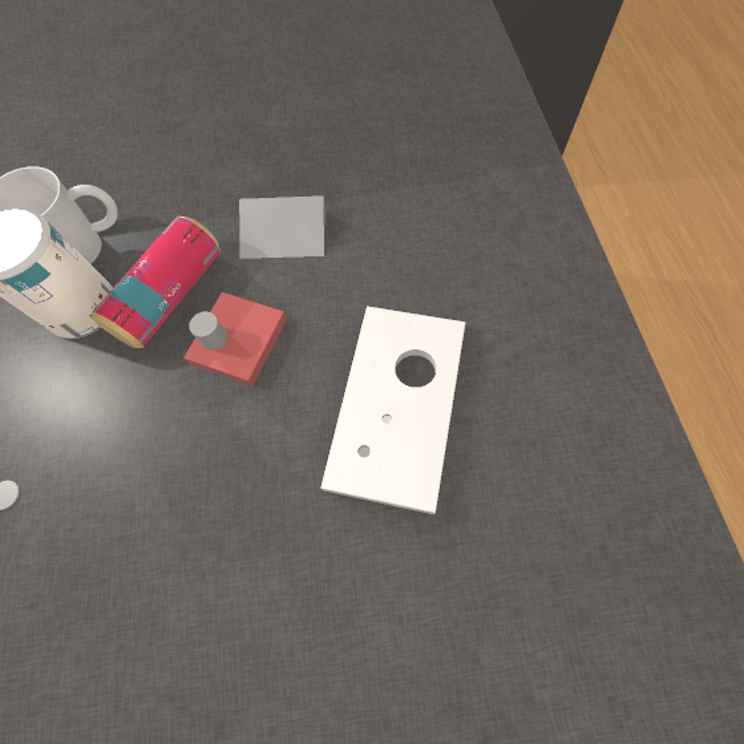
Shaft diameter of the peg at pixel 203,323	2.6cm
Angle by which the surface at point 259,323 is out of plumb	90°
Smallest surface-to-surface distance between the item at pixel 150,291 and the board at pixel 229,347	3.0cm
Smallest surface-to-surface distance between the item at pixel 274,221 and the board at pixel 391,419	8.5cm
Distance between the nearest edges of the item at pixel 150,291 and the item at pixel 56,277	1.0cm
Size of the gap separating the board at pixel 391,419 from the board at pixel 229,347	7.9cm
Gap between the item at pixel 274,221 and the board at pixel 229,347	5.2cm
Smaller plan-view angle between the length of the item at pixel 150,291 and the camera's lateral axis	61°
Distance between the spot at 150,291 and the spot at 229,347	8.8cm
